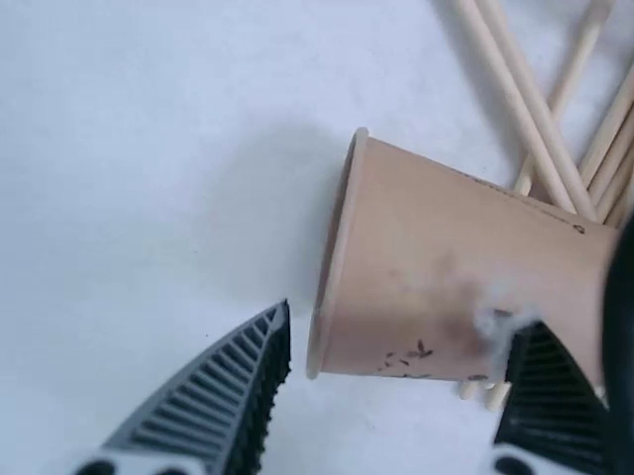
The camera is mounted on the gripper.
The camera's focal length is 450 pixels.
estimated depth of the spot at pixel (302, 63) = 153 millimetres
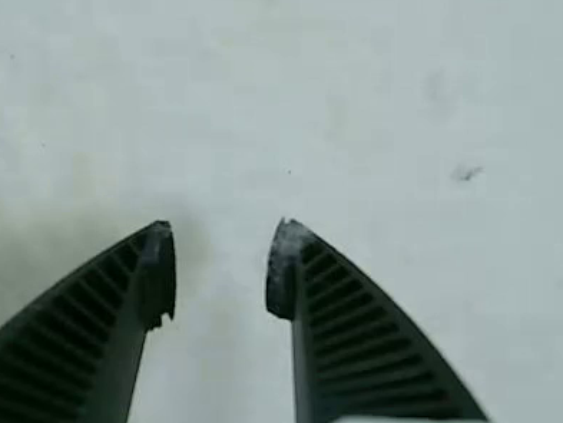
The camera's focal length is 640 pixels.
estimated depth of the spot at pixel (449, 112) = 176 millimetres
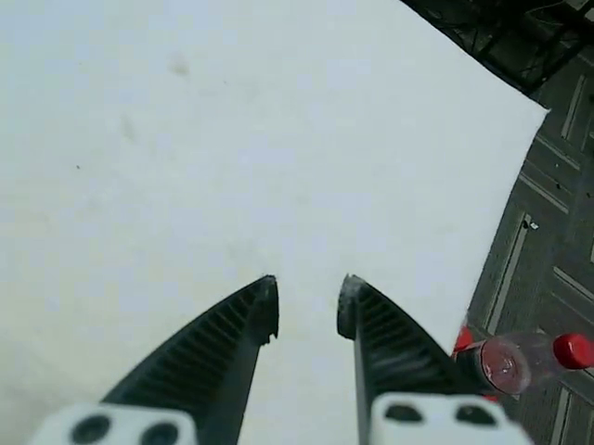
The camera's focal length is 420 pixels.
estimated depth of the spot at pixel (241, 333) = 105 millimetres
